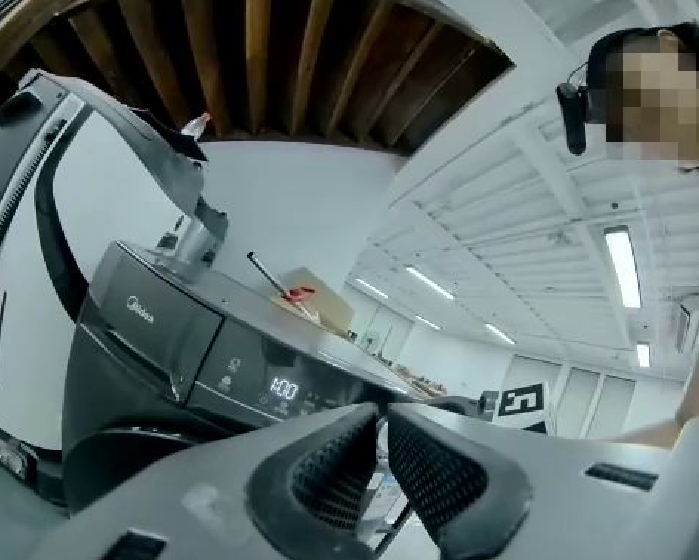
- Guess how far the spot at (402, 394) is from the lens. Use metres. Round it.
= 0.31
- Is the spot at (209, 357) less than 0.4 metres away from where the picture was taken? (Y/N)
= Y
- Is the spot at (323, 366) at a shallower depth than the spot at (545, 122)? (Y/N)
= Y
